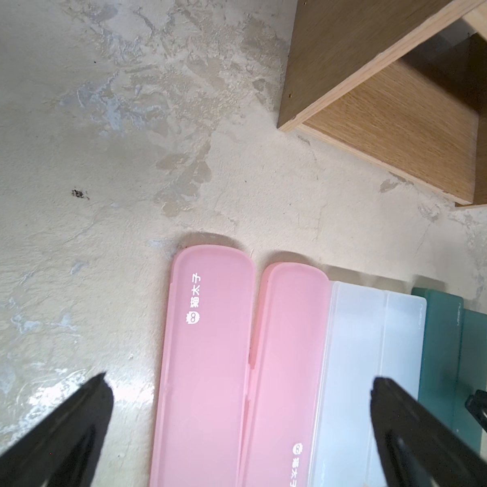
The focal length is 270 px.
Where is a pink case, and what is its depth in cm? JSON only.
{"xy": [200, 414], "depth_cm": 22.3}
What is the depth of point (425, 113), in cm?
34.5
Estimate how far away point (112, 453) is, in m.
0.212
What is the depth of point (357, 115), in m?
0.297
